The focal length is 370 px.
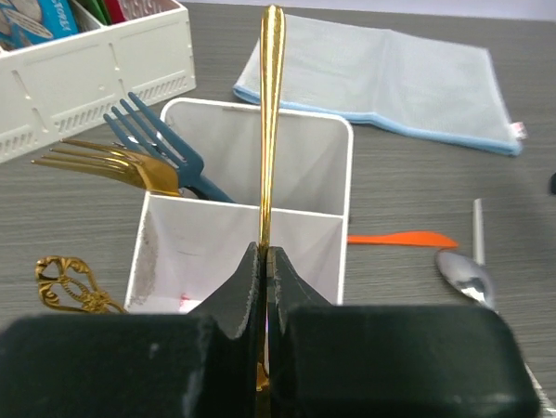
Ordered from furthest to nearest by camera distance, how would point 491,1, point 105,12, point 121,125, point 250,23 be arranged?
point 491,1 → point 250,23 → point 105,12 → point 121,125

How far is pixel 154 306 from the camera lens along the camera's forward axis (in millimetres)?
193

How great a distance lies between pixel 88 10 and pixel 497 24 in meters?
0.61

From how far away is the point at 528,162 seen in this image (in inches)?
15.20

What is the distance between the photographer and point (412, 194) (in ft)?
1.12

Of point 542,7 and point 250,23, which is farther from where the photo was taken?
point 542,7

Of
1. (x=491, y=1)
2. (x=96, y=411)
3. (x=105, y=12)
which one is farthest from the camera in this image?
(x=491, y=1)

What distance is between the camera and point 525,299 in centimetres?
28.1

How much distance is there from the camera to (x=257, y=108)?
0.18 meters

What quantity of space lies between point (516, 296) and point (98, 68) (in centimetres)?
40.4

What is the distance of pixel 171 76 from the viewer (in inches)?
15.16

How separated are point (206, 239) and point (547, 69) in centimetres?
57.7

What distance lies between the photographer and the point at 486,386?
0.100 feet

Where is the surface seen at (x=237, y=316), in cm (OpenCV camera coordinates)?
(-0.9, 2.4, 8.1)

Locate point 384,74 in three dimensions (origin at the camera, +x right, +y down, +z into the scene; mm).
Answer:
(135, -170, 461)

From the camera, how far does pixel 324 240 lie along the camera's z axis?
0.19 metres

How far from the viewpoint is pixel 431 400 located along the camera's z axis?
30 mm

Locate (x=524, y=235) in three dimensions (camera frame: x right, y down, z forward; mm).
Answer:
(220, 24, 322)

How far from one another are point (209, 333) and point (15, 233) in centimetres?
31.2

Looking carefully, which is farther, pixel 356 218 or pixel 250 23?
pixel 250 23

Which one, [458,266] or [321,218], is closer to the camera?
[321,218]

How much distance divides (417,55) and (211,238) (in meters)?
0.45

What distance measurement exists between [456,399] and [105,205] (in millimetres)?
317
